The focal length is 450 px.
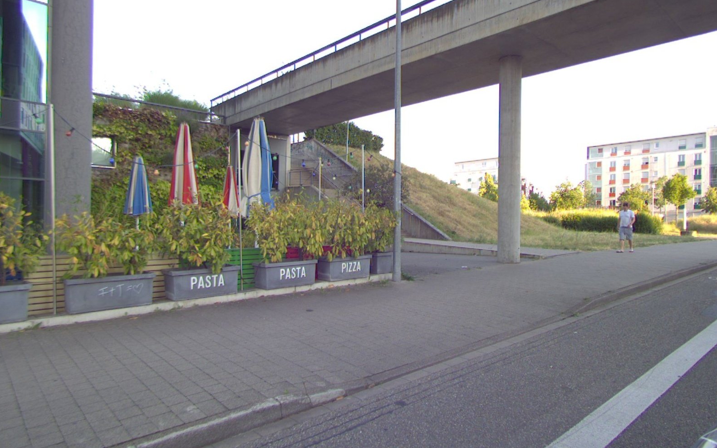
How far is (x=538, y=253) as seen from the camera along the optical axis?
13.6 m

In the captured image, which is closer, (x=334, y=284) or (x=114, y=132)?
(x=334, y=284)

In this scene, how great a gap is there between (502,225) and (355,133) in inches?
745

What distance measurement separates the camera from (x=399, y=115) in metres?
8.92

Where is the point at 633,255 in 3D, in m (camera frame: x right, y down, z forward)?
(8.57, 0.93, 14.14)

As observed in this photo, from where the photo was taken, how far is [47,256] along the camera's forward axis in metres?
5.73

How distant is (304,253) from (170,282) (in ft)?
8.19

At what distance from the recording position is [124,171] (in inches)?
724

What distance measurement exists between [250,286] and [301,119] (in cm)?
1429

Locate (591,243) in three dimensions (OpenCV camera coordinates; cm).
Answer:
(957, 75, 1863)

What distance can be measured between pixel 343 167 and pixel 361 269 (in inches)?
678

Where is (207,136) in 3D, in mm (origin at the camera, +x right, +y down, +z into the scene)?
(-6983, -3867, 20664)

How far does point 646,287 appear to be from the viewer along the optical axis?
8.92 m

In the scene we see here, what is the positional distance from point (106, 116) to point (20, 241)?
14949mm

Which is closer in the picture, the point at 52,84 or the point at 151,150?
the point at 52,84

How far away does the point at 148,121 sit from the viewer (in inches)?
742

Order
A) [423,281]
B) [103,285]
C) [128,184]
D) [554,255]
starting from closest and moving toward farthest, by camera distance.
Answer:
[103,285], [423,281], [554,255], [128,184]

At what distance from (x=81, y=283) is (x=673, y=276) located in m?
11.4

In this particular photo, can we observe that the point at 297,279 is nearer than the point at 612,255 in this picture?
Yes

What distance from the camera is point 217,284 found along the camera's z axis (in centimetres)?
666

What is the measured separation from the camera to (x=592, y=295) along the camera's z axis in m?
7.46

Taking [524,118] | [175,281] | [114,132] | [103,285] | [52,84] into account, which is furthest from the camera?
[114,132]

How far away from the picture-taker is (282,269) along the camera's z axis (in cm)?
742
